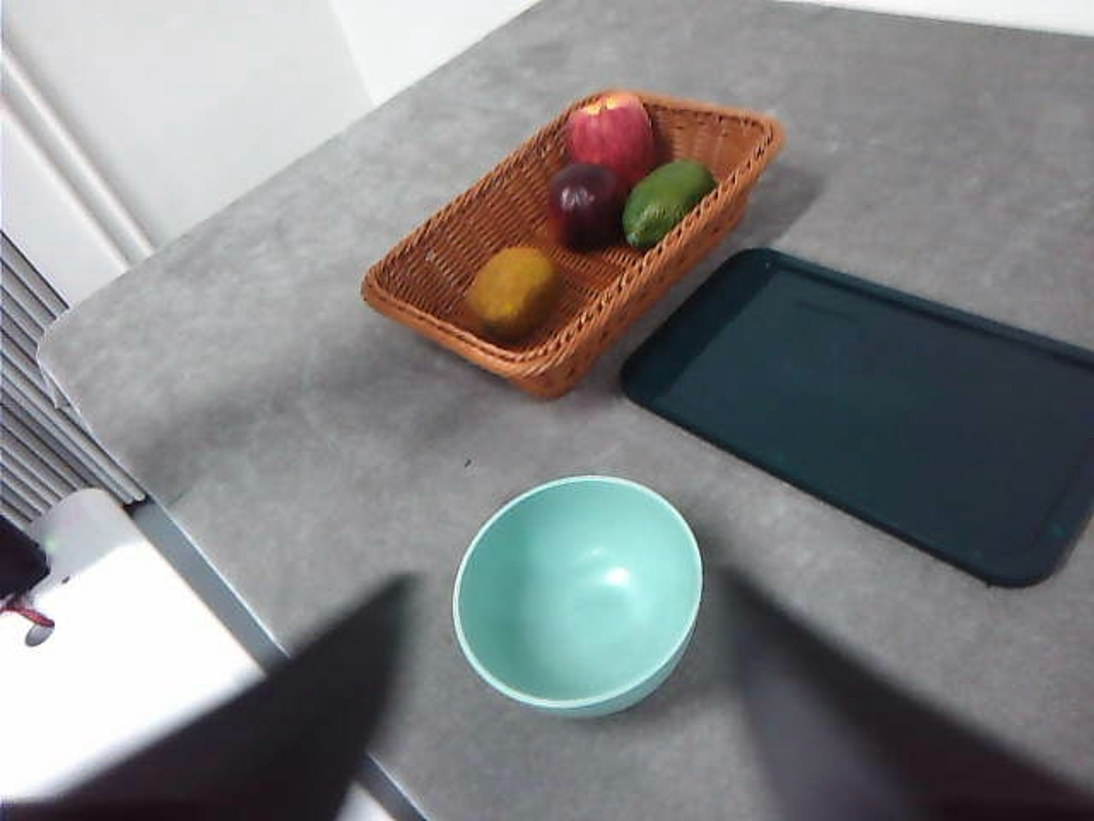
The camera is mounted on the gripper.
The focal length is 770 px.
1. How wide is the golden oval fruit @ (x=513, y=293) where the fingers would close on it?
[A] 6.5 centimetres [B] 10.5 centimetres
[A] 6.5 centimetres
2. What's the camera depth reading for the basket @ (x=447, y=257)?
[A] 113.0 centimetres [B] 214.1 centimetres [C] 59.7 centimetres [D] 405.7 centimetres
[C] 59.7 centimetres
3. I'm trying to tell which is farther from the camera, the tray @ (x=889, y=413) or the golden oval fruit @ (x=513, y=293).
[A] the golden oval fruit [B] the tray
[A] the golden oval fruit
4. Give me the range from the camera to the empty bowl @ (x=580, y=590).
[A] 69.6 centimetres [B] 41.3 centimetres
[B] 41.3 centimetres
